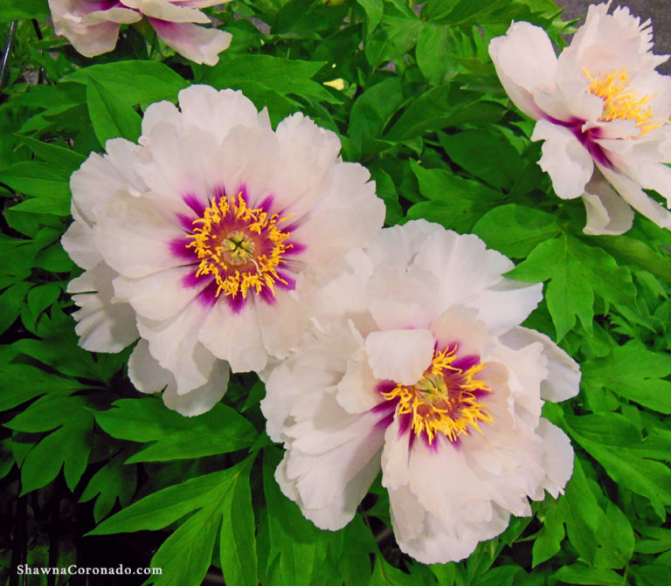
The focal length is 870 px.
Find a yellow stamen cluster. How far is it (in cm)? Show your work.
Pixel: (443, 398)
Opposite edges: (385, 398), (490, 389)
Apparent span = √((490 - 385)² + (398 - 389)²) = 105 px
True span ≈ 5.0 cm
Distance = focal length × true span / apparent span = 870 × 5.0 / 105 = 41.4 cm
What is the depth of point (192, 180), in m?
0.39
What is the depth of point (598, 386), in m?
0.54
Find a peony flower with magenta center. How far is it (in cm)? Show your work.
Pixel: (424, 396)
Opposite edges: (421, 561), (426, 223)
Apparent span = √((426 - 421)² + (561 - 223)²) = 338 px
True span ≈ 15.6 cm
Distance = focal length × true span / apparent span = 870 × 15.6 / 338 = 40.2 cm
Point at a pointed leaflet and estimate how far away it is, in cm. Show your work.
Pixel: (176, 429)
Opposite edges: (97, 422), (256, 436)
Apparent span = √((256 - 97)² + (436 - 422)²) = 160 px
True span ≈ 8.5 cm
Distance = focal length × true span / apparent span = 870 × 8.5 / 160 = 46.2 cm
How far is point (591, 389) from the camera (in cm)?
53.6
